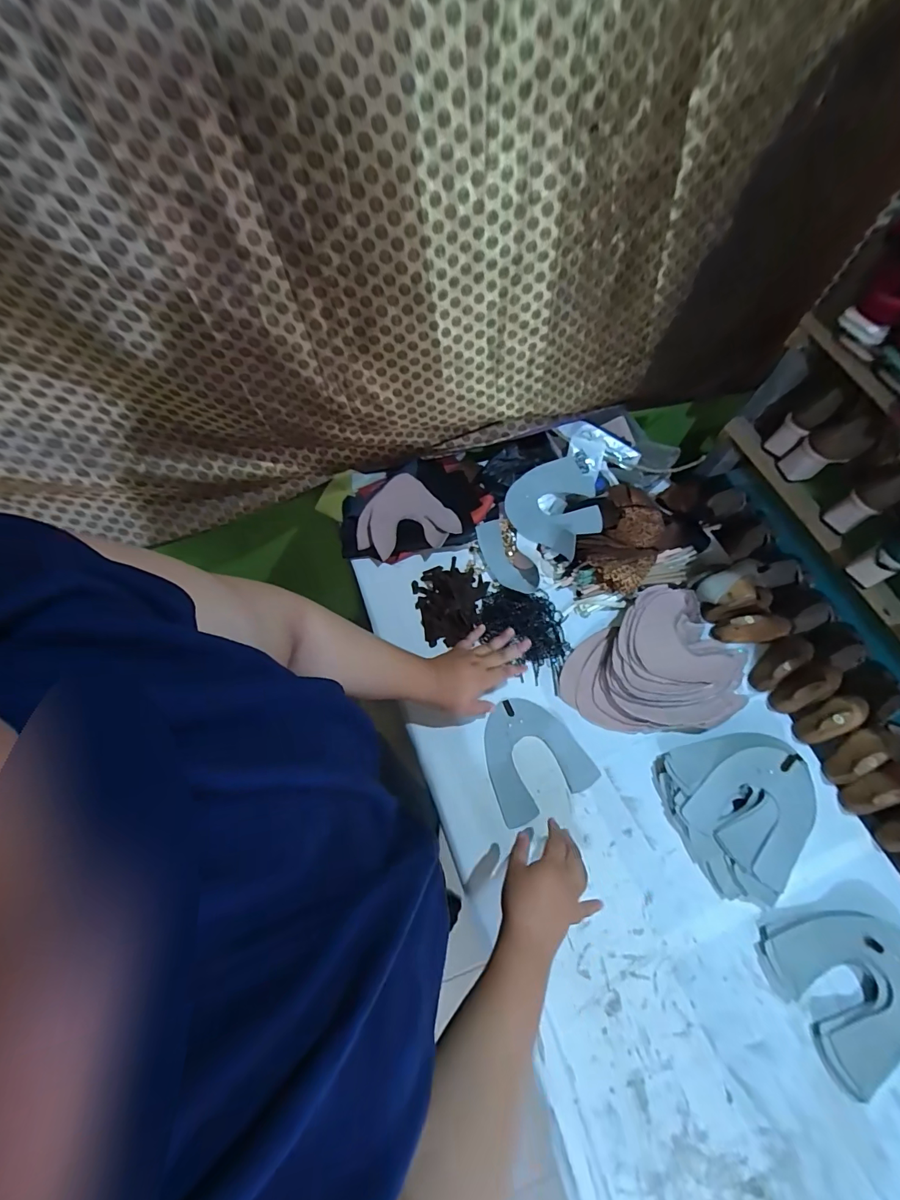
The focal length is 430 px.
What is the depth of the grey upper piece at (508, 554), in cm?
79.1
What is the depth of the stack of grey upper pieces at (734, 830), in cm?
61.0
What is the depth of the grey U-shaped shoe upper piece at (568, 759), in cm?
66.0
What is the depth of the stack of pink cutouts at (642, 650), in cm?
70.3
